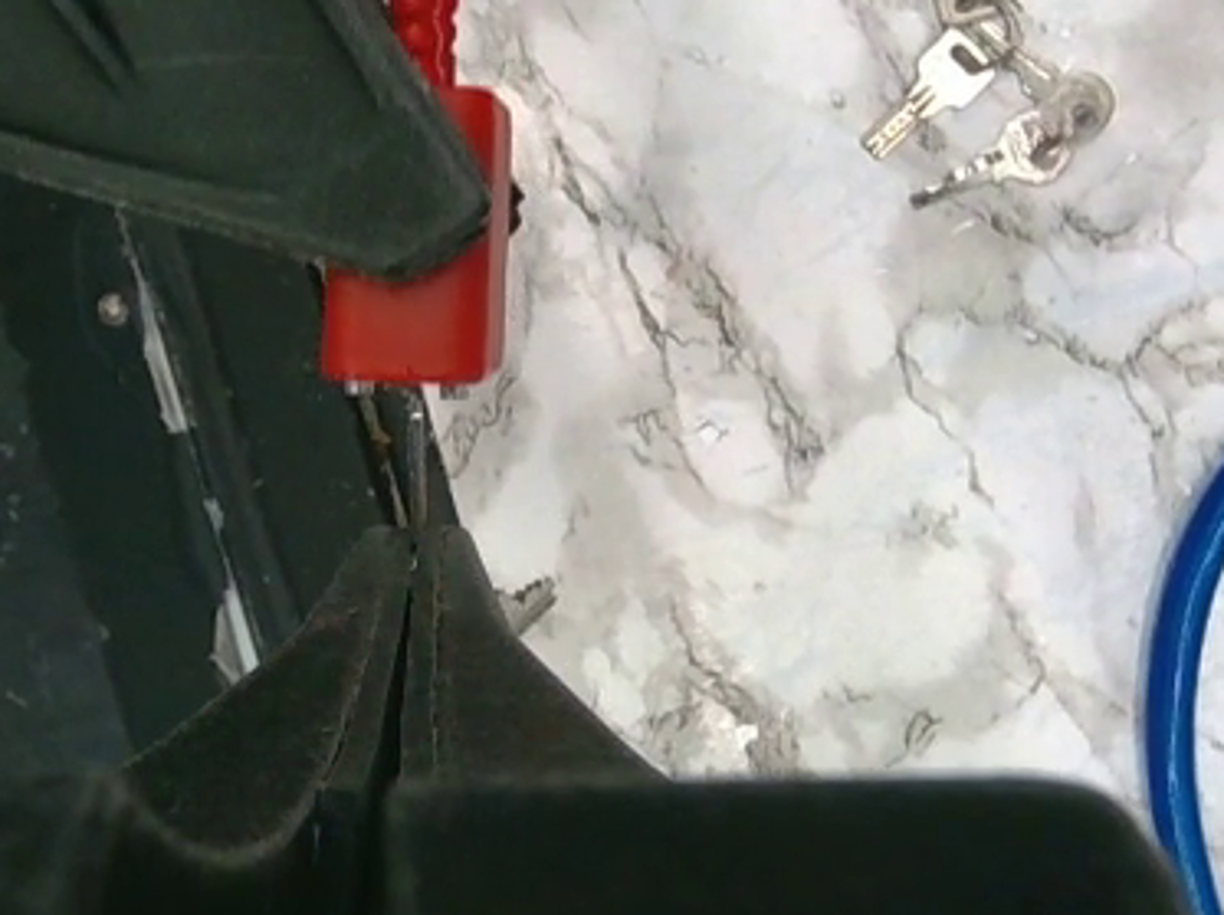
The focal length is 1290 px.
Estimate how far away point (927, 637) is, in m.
0.378
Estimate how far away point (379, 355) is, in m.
0.131
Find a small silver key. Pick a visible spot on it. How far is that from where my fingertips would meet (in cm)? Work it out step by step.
Where the fingertips would meet: pixel (421, 551), depth ~ 14.9 cm
Small silver key: pixel (959, 70), depth ~ 36.0 cm
Forward = object depth - fingertip depth = 36.0 - 14.9 = 21.1 cm
Right of the fingertips ~ 14.2 cm
Down from the fingertips ~ -10.7 cm
Straight-line distance = sqrt(forward**2 + right**2 + down**2) = sqrt(21.1**2 + 14.2**2 + (-10.7)**2) = 27.6 cm
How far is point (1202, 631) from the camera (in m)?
0.345
